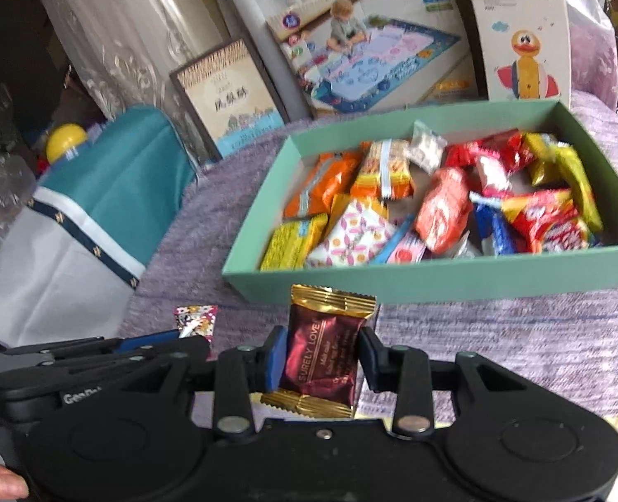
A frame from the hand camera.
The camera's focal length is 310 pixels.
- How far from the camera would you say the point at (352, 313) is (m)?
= 0.14
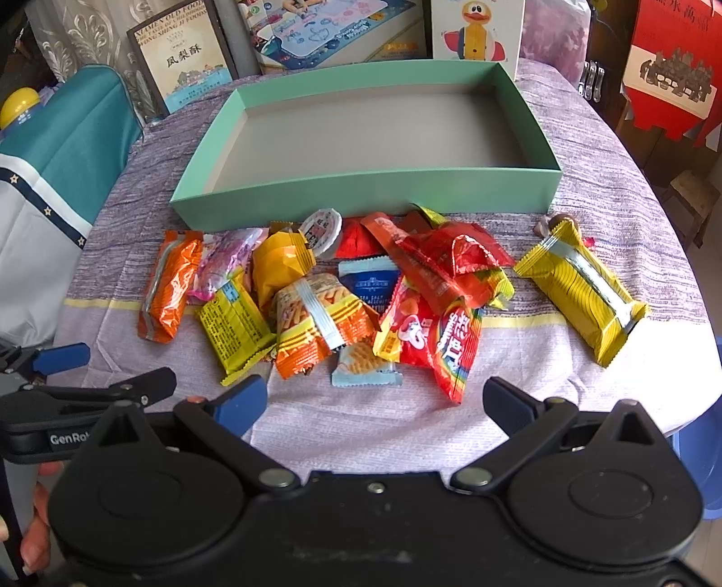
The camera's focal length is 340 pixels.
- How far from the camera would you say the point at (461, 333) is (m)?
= 0.24
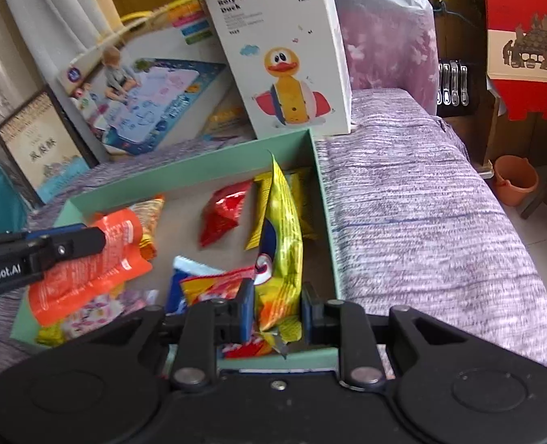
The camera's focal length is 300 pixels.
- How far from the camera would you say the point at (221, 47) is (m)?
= 0.38
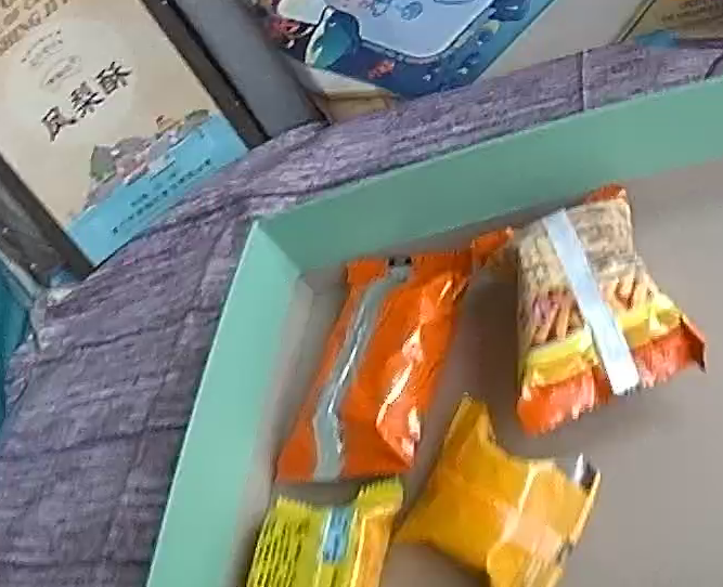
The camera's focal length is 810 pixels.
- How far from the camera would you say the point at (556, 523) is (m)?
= 0.26
